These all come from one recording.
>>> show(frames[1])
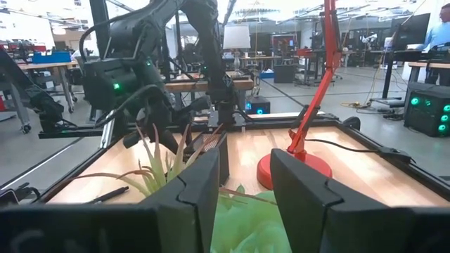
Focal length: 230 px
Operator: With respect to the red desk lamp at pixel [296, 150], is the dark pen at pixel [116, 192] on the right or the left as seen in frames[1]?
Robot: left
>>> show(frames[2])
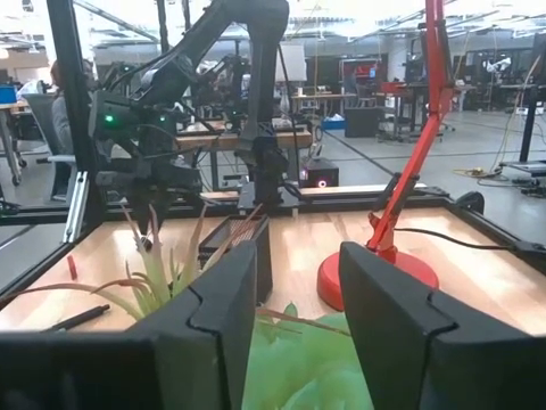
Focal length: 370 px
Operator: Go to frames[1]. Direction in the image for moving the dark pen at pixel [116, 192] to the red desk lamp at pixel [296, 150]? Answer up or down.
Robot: up
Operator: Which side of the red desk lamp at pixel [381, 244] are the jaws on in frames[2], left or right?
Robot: left
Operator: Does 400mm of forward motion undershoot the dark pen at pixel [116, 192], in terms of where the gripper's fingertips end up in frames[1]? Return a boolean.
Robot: false
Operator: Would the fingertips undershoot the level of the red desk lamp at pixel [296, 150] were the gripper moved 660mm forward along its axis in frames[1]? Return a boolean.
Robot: false
